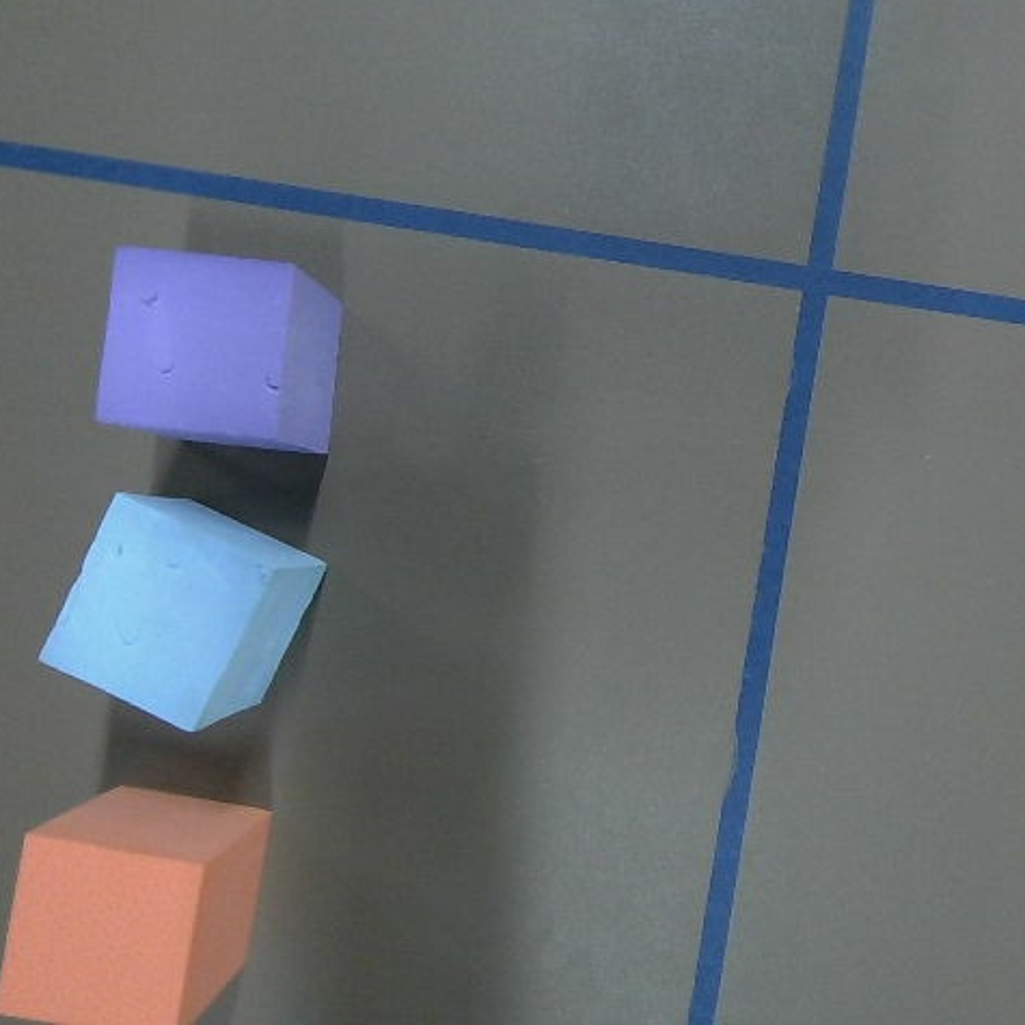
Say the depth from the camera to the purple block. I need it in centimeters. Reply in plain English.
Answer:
The purple block has a depth from the camera of 33.4 cm.
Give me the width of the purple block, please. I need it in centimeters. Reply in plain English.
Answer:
The breadth of the purple block is about 8.0 cm.
